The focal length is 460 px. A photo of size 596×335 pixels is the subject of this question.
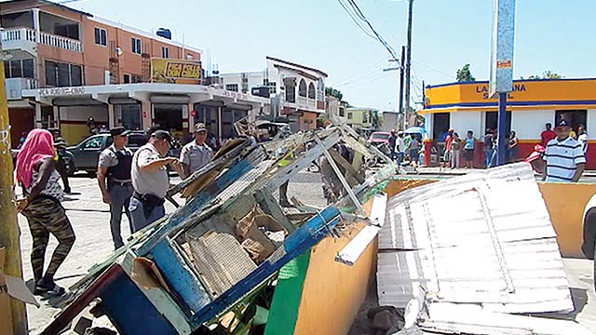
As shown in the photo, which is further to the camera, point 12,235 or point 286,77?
point 286,77

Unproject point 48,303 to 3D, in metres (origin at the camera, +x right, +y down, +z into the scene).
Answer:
(-2.36, 1.29, 4.33)

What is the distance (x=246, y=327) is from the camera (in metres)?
3.11

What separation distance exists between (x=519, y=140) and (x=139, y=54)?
23664mm

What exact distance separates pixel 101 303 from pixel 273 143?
5.60ft

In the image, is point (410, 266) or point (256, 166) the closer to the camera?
point (256, 166)

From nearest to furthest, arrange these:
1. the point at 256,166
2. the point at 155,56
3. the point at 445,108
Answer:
the point at 256,166 → the point at 445,108 → the point at 155,56

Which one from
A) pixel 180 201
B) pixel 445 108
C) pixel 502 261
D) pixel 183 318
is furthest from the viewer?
pixel 445 108

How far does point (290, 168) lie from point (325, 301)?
0.99 m

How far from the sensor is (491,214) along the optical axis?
482 centimetres

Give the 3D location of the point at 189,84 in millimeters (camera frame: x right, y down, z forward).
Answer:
(-5502, -4227, 23141)

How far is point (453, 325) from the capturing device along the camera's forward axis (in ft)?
11.9

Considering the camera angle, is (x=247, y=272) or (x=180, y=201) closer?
(x=247, y=272)

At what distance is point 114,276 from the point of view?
2.93m

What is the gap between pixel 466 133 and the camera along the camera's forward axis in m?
18.5

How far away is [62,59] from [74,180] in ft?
42.7

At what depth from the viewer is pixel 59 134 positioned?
925 inches

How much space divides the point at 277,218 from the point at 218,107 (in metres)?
23.5

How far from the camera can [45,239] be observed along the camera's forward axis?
4.60 metres

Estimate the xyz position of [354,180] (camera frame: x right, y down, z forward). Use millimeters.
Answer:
(641, 143, 5191)

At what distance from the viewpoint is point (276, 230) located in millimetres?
3771

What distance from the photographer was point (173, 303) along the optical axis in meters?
2.74

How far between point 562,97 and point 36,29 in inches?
999
